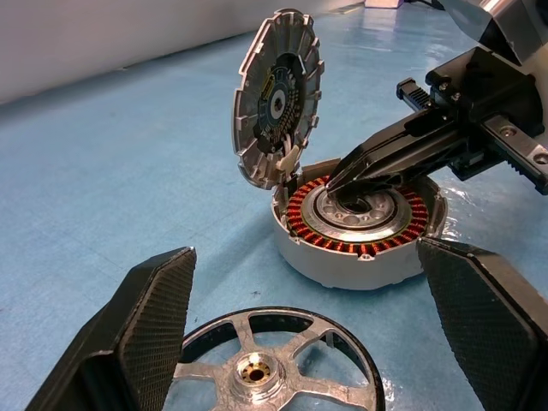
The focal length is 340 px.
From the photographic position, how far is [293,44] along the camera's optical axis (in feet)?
0.54

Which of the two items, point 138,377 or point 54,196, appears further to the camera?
point 54,196

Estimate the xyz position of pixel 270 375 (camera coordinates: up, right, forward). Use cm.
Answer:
(-5.8, -0.2, 11.9)

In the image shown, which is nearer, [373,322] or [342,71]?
[373,322]

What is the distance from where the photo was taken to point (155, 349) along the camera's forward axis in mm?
74

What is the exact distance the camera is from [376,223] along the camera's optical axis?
0.584 ft

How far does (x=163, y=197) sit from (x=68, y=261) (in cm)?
8.1

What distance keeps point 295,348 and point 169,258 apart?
0.222ft

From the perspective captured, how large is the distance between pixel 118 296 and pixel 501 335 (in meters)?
0.08

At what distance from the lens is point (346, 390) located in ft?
0.38

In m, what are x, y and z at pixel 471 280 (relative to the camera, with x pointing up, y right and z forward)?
(-0.016, 0.044, 0.076)

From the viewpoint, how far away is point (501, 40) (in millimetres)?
137

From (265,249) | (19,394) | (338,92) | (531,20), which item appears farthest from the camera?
(338,92)

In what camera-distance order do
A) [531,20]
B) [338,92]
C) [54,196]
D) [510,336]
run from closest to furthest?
[510,336] < [531,20] < [54,196] < [338,92]

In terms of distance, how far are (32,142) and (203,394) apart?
1.180 ft

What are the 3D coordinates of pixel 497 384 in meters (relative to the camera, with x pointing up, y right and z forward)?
(-0.035, 0.045, 0.069)

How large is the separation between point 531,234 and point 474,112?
0.369ft

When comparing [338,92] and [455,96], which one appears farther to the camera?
[338,92]

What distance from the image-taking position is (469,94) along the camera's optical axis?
0.16 meters

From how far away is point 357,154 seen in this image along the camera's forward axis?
18.9cm

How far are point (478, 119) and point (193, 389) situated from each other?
17.5 centimetres

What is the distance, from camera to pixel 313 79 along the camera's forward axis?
19.6cm

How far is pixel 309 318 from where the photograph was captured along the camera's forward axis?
14.6 centimetres
